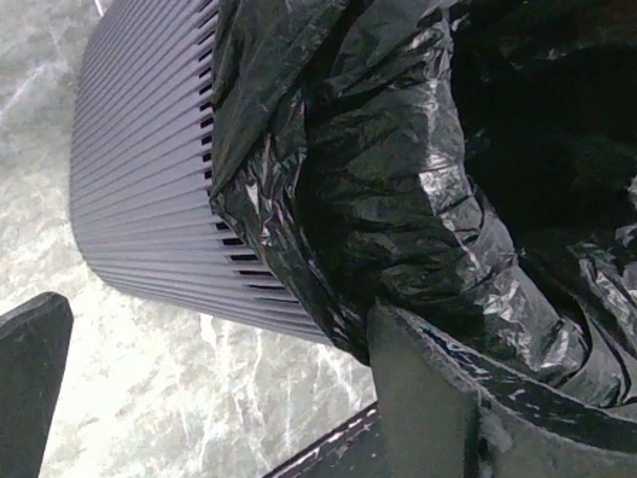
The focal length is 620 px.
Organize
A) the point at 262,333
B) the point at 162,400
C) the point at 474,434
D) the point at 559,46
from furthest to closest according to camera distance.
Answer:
the point at 262,333 → the point at 162,400 → the point at 559,46 → the point at 474,434

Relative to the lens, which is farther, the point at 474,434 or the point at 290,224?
the point at 290,224

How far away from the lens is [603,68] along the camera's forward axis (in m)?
0.278

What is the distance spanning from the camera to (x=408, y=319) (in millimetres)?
128

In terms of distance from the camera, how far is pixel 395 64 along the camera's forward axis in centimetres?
11.4

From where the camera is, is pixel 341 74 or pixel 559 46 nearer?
pixel 341 74

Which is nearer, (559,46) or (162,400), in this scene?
(559,46)

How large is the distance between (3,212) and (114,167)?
125mm

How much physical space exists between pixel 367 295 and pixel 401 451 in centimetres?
3.1

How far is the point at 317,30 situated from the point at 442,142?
33 mm

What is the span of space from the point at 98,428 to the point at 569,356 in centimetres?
30.9

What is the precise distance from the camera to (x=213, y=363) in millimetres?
419

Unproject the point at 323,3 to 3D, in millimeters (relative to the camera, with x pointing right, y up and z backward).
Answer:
(1, 42, -109)

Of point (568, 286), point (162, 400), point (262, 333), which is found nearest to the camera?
point (568, 286)

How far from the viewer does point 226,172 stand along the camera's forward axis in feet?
0.407

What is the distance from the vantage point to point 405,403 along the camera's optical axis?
11.7cm

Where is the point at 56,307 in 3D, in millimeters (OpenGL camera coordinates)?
(-59, -15, -131)

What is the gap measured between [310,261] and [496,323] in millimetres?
39

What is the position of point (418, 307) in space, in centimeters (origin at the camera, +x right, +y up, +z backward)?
(2.0, -1.4, -12.8)

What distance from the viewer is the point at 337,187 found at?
123mm

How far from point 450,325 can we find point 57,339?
85 millimetres

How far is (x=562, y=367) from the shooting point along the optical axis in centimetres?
13.9

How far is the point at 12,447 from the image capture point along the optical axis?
106mm
